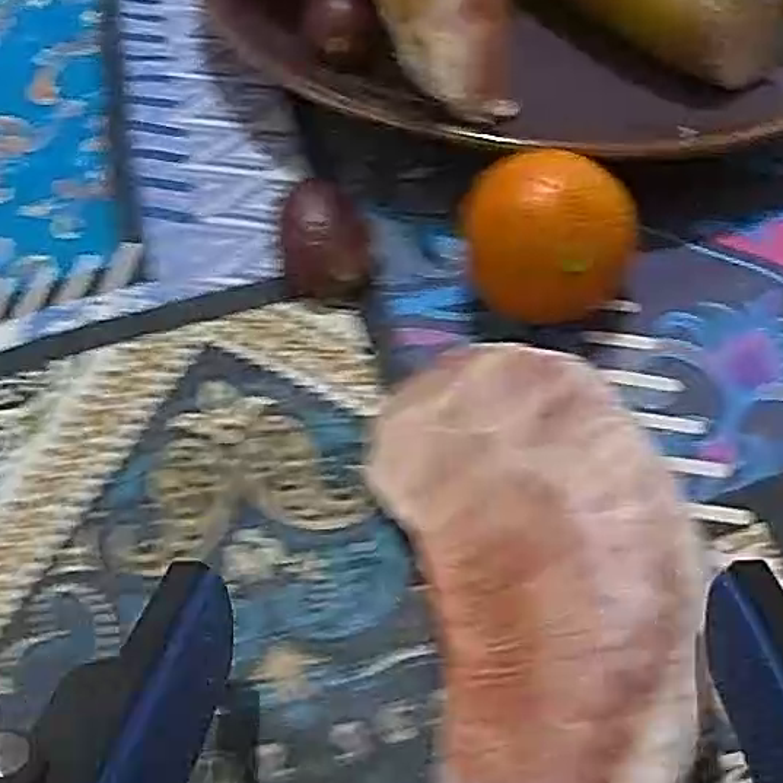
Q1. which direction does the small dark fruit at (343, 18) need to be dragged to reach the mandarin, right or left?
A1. right

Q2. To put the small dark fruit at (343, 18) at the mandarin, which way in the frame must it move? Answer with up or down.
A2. down

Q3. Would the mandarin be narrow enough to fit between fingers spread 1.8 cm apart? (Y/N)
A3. N

